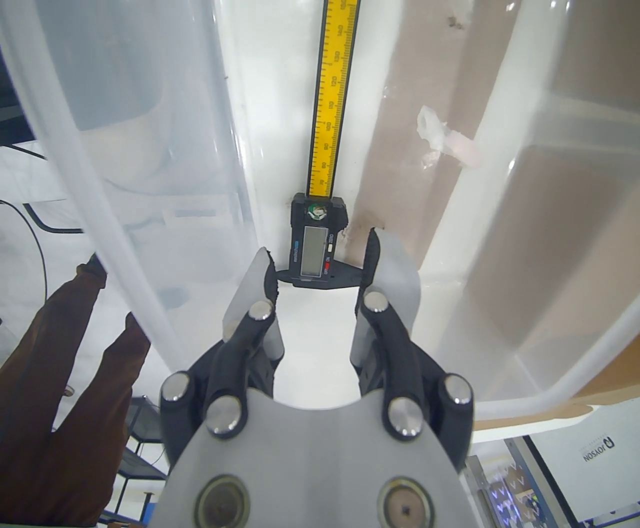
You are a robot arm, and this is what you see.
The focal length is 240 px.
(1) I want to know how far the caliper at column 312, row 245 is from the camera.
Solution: 15.5 cm.
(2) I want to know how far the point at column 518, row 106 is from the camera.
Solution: 12.6 cm.
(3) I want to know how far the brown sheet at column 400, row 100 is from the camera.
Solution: 12.4 cm.
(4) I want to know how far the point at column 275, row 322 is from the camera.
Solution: 8.6 cm.
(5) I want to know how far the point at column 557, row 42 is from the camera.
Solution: 10.7 cm.
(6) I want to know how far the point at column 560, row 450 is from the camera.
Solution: 197.8 cm.
